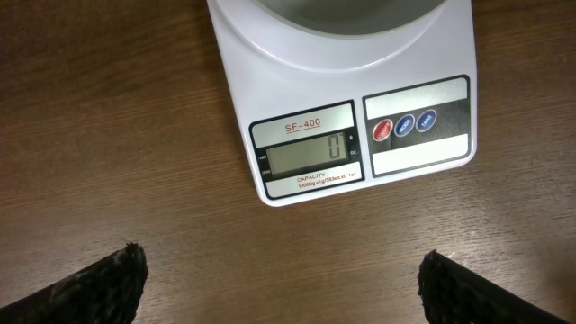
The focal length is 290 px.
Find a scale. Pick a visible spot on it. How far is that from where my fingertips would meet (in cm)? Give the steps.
Where the fingertips would meet: pixel (286, 266), depth ~ 9.5 cm
Scale: pixel (351, 70), depth ~ 17.6 cm
Ahead = object depth - fingertip depth = 17.6 - 9.5 = 8.1 cm
Right of the fingertips ~ 3.9 cm
Down from the fingertips ~ -8.9 cm
Straight-line distance = sqrt(ahead**2 + right**2 + down**2) = sqrt(8.1**2 + 3.9**2 + (-8.9)**2) = 12.7 cm
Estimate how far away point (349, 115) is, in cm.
18.6
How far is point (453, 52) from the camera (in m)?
0.177
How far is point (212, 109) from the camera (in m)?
0.206
